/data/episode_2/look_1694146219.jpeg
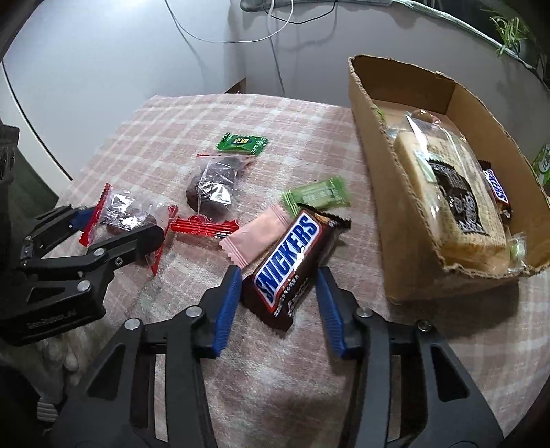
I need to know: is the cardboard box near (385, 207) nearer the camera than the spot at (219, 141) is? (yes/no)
yes
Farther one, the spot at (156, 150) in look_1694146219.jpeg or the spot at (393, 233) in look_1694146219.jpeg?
the spot at (156, 150) in look_1694146219.jpeg
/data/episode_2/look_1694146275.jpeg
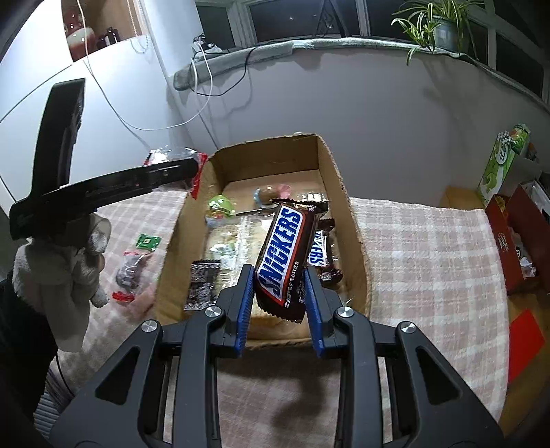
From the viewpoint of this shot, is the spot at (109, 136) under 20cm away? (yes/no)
no
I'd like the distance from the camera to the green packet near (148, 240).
28.1cm
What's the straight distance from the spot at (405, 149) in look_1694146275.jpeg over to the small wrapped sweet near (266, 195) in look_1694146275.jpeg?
50.8cm
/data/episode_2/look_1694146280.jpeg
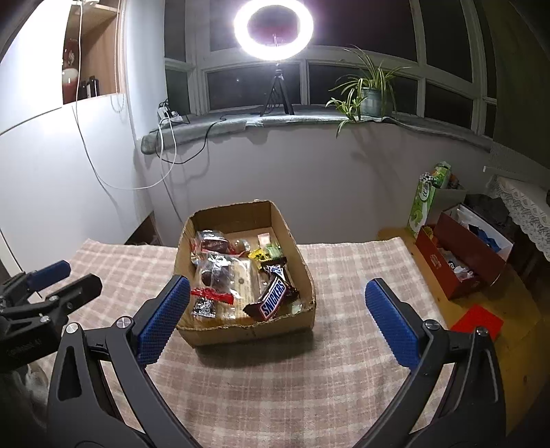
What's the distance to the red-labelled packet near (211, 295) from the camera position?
23.0cm
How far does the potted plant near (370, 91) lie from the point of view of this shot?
52.3cm
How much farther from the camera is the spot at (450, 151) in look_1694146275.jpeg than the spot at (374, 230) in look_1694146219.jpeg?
32.9cm
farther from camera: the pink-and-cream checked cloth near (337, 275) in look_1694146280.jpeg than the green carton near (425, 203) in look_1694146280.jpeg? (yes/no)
no
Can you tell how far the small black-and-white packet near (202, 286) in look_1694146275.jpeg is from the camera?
15.8cm
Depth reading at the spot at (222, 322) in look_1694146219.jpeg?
7.6cm
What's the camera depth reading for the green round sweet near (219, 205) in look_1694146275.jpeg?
26.3cm
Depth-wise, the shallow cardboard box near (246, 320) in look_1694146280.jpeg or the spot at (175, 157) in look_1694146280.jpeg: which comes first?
the shallow cardboard box near (246, 320) in look_1694146280.jpeg
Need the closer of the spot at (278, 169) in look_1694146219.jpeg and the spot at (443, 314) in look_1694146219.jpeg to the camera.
the spot at (443, 314) in look_1694146219.jpeg
